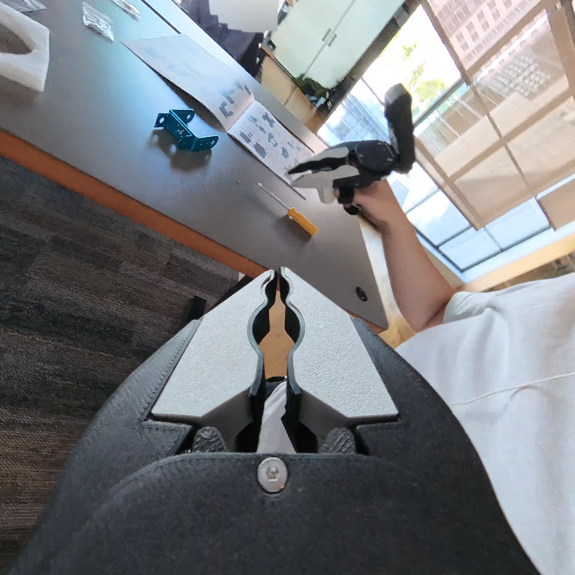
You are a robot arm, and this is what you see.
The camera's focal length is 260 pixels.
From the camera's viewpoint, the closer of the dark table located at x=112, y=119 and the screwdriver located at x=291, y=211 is the dark table.
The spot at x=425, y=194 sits 4466 millimeters from the camera.
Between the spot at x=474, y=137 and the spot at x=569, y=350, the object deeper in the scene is the spot at x=474, y=137.
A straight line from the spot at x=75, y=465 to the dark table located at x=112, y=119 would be 411 millimeters long.
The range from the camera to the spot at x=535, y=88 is 3291 millimeters.
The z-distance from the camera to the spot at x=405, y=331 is 3133 millimeters.
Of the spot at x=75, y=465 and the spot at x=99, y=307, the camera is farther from the spot at x=99, y=307.
